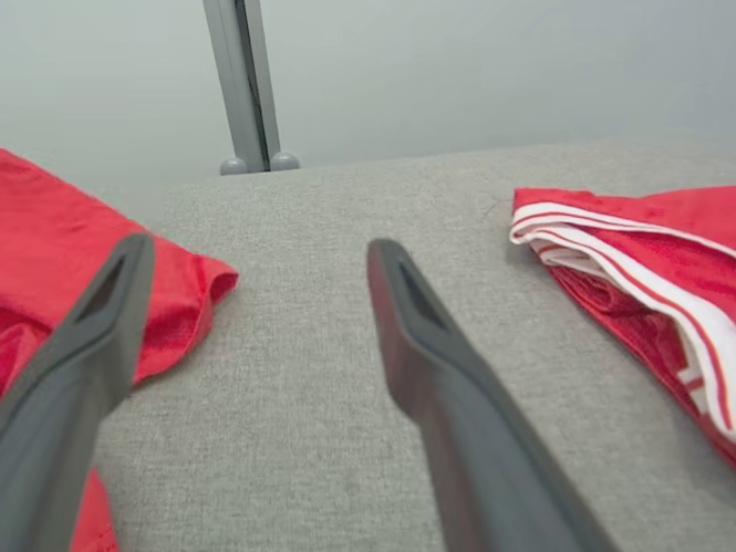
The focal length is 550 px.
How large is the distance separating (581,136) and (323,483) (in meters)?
0.631

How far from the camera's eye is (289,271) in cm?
30.7

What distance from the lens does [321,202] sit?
0.377 meters

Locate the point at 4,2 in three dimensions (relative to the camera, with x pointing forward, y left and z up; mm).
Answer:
(561, 439, 333)

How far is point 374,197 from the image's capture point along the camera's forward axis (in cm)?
37.9

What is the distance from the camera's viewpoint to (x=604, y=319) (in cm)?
26.3

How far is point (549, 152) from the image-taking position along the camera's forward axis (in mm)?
436

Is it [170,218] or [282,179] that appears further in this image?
[282,179]

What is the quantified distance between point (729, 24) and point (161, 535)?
747mm

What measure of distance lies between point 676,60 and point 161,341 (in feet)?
2.199

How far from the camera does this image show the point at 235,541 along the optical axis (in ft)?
0.634

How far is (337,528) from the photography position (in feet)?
0.649

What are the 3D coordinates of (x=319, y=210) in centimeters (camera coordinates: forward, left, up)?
(36.5, 3.3, 4.5)

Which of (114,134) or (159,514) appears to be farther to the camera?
(114,134)

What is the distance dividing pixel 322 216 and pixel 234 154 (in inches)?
15.75

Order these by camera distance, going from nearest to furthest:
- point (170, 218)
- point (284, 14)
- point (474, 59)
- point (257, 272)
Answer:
1. point (257, 272)
2. point (170, 218)
3. point (284, 14)
4. point (474, 59)

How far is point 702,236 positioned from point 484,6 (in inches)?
17.09

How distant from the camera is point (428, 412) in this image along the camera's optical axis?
82 mm

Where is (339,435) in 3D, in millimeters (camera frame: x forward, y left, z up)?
(224, 12, -63)

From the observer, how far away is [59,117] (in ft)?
2.148

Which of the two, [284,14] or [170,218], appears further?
[284,14]

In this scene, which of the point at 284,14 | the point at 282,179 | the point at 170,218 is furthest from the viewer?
the point at 284,14
